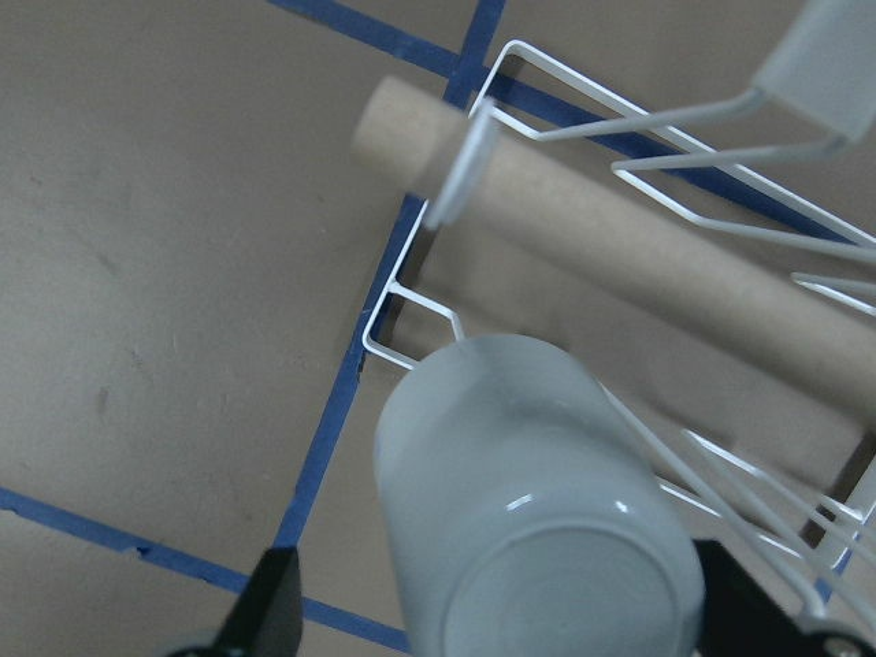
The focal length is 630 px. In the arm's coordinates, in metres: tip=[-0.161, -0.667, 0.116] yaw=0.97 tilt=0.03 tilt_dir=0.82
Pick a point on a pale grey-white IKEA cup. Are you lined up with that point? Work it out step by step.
Pale grey-white IKEA cup: pixel (539, 544)
Spot straight below the gripper: (463, 440)
Offset right in the image: about 0.004 m
Offset up in the image: about 0.026 m (as if seen from straight overhead; perspective puts the point's pixel below the landing spot)
Image right, in the arm's axes = (cos(yaw), sin(yaw)) = (cos(0.97), sin(0.97)) = (0.565, 0.825)
Image up, in the arm's axes = (-sin(yaw), cos(yaw)) = (-0.825, 0.565)
Move = offset right * image right + offset up * image up = 0.004 * (0.565, 0.825) + 0.026 * (-0.825, 0.565) = (-0.019, 0.018) m
New position = tip + move = (-0.161, -0.667) + (-0.019, 0.018) = (-0.180, -0.649) m
Length of the move = sqrt((-0.019)^2 + 0.018^2) = 0.026 m
Lined up (within 0.02 m)? 0.026 >= 0.02, so no
